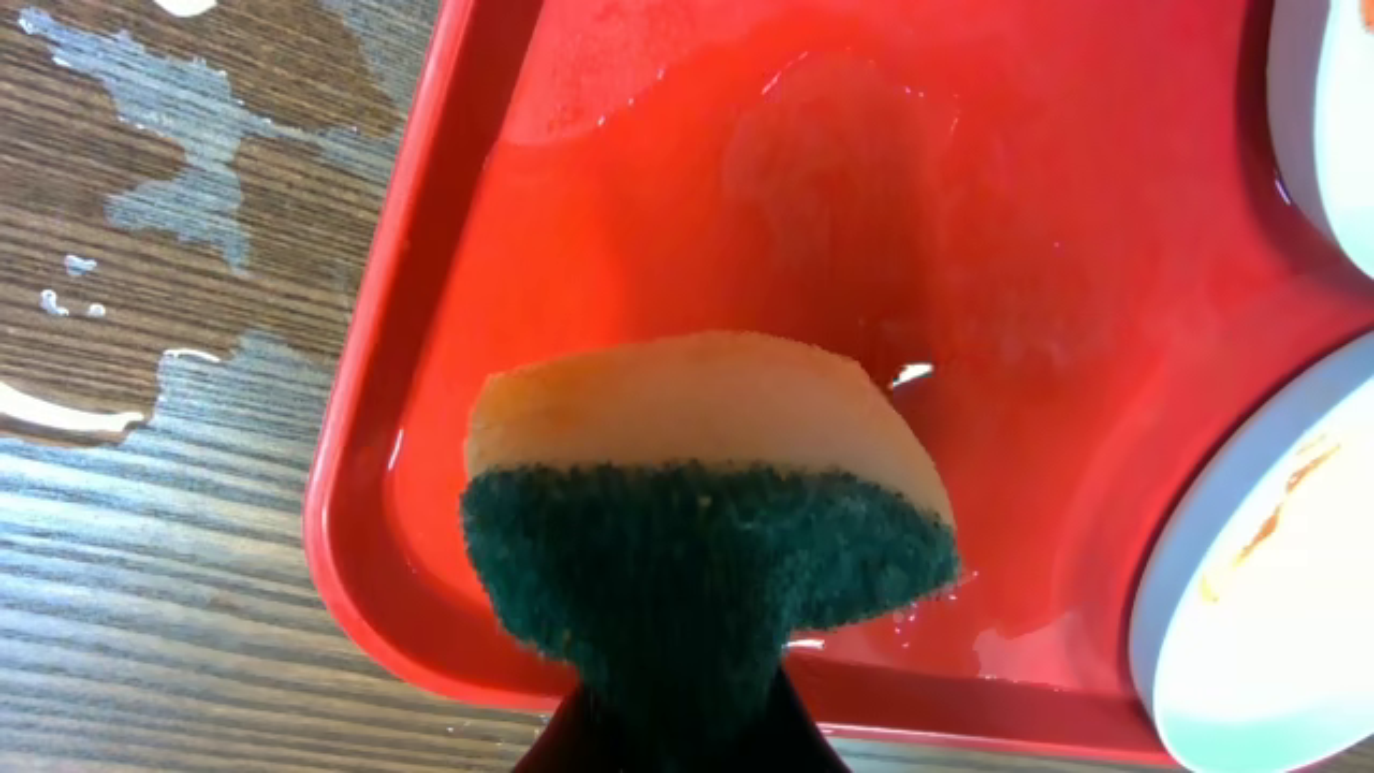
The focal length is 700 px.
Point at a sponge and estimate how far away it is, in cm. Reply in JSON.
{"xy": [709, 503], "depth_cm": 6.7}
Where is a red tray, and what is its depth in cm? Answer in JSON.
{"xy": [952, 183], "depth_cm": 15.2}
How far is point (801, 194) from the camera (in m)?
0.144
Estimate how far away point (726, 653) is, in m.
0.066
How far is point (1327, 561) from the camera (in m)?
0.237
